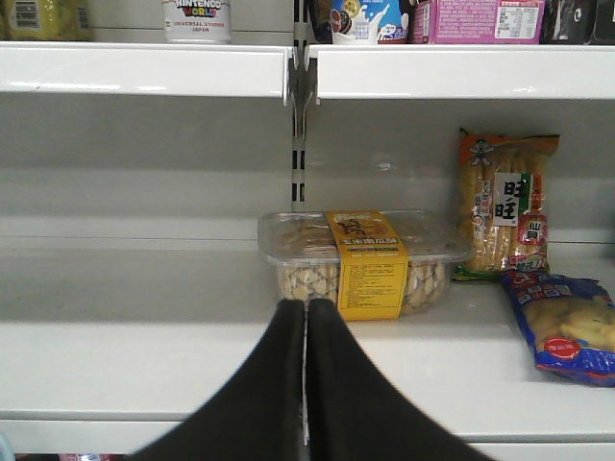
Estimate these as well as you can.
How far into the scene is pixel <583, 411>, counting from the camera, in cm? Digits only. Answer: 41.5
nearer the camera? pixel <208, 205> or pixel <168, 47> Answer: pixel <168, 47>
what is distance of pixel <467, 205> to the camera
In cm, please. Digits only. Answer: 64.3
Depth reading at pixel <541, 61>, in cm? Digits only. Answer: 28.5
